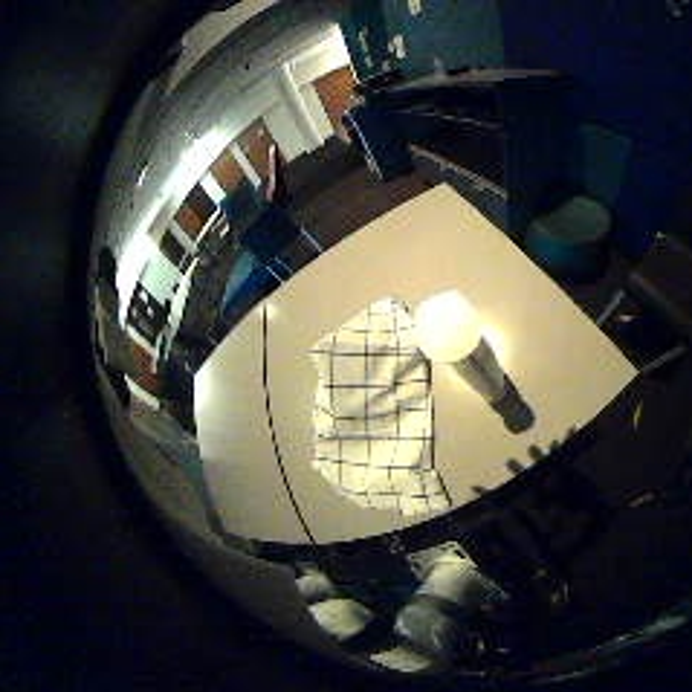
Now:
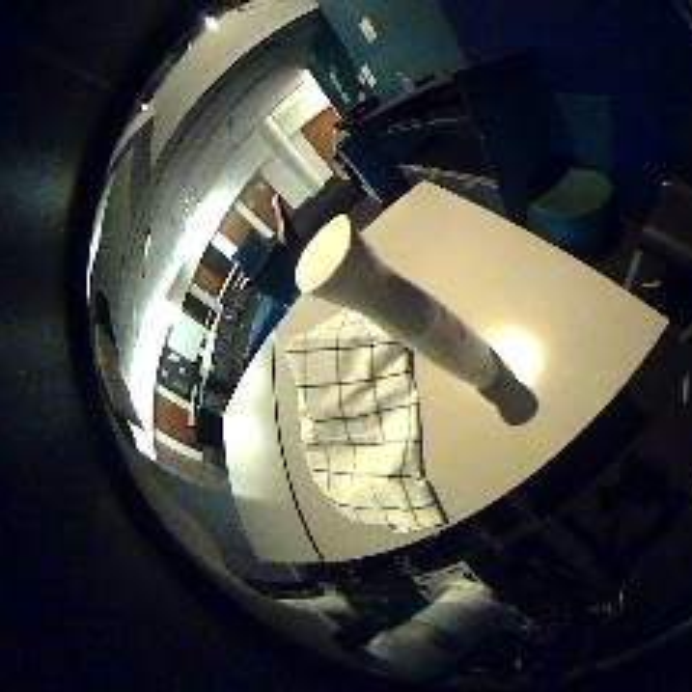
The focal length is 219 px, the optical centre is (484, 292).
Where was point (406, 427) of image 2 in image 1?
[421, 426]
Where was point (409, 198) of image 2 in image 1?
[426, 198]
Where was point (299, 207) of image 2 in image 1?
[293, 160]
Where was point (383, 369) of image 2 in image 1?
[405, 375]
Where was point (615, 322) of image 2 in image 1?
[598, 367]
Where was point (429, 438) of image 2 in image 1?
[439, 437]
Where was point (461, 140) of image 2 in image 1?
[477, 138]
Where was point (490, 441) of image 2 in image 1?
[492, 444]
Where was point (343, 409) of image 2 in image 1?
[366, 410]
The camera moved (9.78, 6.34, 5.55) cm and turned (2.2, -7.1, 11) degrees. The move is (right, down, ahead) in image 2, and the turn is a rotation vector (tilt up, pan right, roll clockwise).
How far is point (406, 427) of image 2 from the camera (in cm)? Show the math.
In image 1: (421, 426)
Lens distortion: too large to triangulate
Depth ≈ 28.7 cm
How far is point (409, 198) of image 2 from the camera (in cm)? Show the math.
In image 1: (426, 198)
Lens distortion: too large to triangulate
Depth ≈ 71.2 cm
